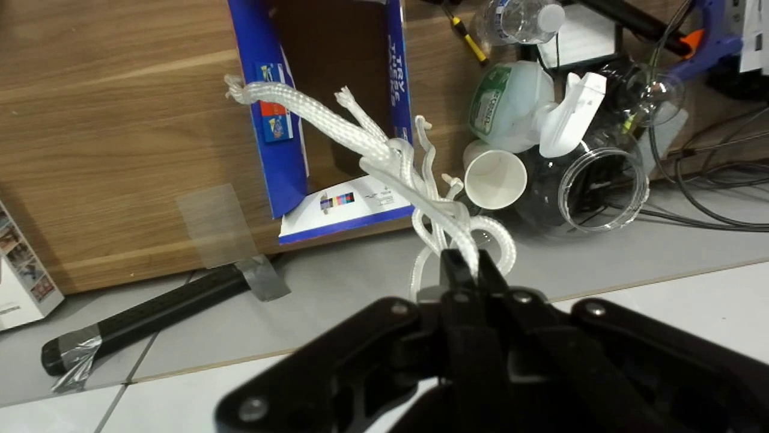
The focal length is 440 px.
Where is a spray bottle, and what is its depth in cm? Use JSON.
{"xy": [510, 108], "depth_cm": 56.4}
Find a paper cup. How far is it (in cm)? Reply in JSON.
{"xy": [495, 180], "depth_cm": 64.8}
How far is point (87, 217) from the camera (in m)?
0.701
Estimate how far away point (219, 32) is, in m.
0.622
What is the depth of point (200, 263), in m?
0.749
